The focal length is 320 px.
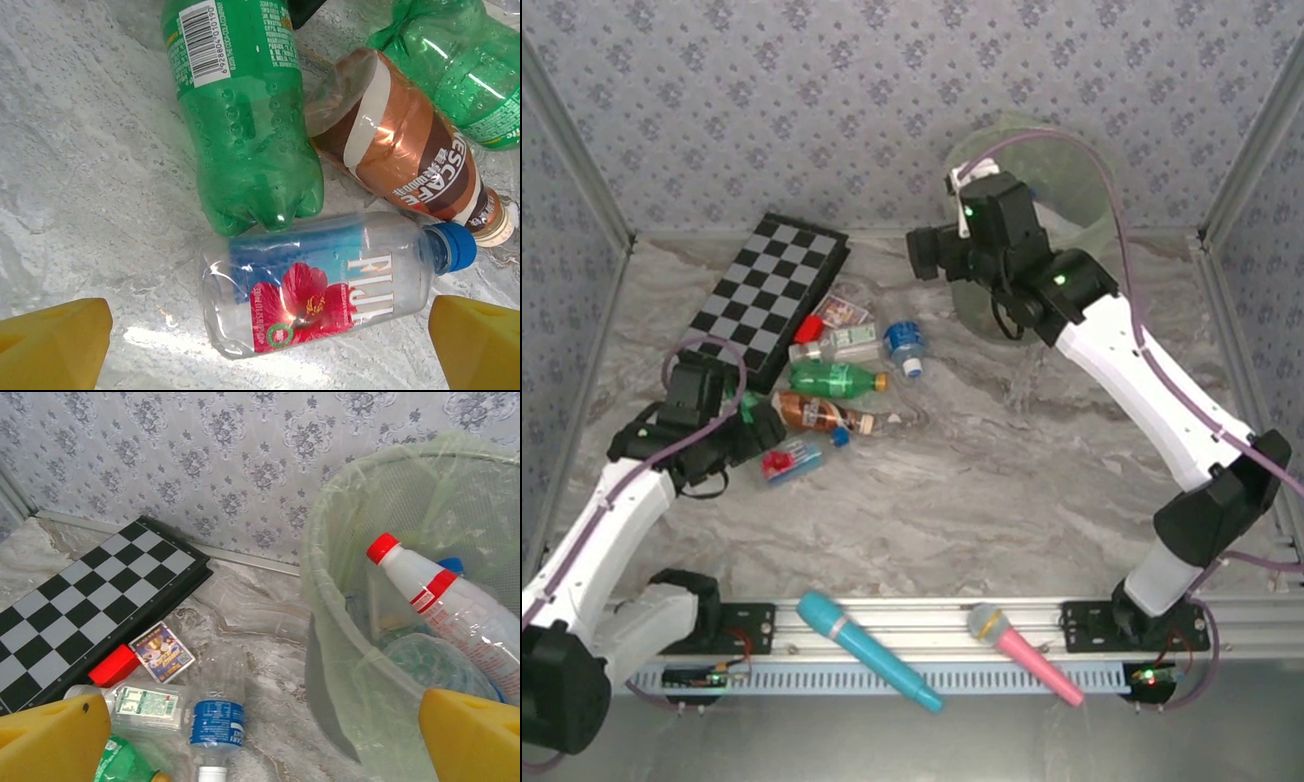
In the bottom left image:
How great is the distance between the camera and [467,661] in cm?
20.4

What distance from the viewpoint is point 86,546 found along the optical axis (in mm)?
614

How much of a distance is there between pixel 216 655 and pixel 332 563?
243mm

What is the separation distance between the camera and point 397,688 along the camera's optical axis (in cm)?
16.1

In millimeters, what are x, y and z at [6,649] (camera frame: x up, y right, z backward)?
(-88, -357, -439)

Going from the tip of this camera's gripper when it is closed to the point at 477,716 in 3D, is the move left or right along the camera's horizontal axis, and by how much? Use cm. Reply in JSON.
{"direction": "right", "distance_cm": 4.9}

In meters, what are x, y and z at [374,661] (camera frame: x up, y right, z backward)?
(-0.040, 0.061, -0.170)

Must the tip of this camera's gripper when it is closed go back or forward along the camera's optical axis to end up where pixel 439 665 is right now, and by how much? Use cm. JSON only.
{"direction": "forward", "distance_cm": 11.4}

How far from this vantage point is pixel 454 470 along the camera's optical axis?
0.292 m

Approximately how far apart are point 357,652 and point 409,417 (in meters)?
0.309

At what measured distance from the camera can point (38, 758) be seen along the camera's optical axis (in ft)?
0.217

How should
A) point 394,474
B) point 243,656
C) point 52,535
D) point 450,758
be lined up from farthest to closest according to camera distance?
point 52,535, point 243,656, point 394,474, point 450,758

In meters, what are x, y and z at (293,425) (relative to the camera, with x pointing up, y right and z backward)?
(0.204, 0.040, -0.398)

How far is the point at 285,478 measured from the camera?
1.515ft

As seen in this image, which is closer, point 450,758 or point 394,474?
point 450,758

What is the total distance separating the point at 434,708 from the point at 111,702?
390 mm

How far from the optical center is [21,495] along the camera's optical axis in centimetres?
67.1

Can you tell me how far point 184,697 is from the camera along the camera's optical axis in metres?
0.380

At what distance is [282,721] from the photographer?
0.421m

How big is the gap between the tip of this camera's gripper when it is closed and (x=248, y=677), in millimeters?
376

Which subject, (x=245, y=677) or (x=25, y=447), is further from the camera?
(x=25, y=447)

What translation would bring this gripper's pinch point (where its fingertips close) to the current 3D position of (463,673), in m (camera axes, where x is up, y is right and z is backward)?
(-0.018, 0.126, -0.103)

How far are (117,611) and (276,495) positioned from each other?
29.9cm

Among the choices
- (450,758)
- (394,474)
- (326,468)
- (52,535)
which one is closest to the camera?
(450,758)

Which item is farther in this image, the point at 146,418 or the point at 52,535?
the point at 52,535

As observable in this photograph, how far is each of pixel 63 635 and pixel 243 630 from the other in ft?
0.853

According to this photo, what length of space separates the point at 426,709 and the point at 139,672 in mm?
441
